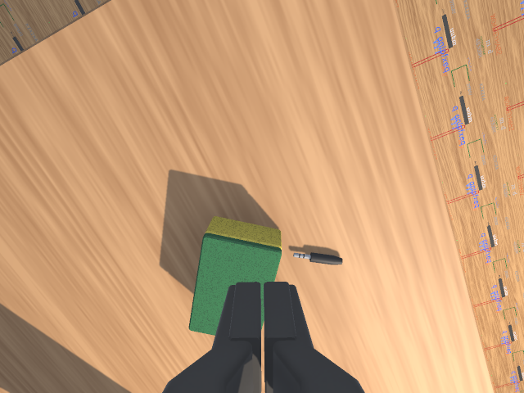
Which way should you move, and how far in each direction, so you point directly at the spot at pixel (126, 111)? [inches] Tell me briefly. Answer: Shift 3.8 in left and 2.3 in up.
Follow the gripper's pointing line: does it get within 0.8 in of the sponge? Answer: no
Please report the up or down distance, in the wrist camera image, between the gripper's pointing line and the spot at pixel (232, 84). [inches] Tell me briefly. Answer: Nudge it 3.0 in up.
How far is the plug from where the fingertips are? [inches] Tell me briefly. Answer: Close to 5.4 in.
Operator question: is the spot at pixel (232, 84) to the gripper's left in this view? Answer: yes
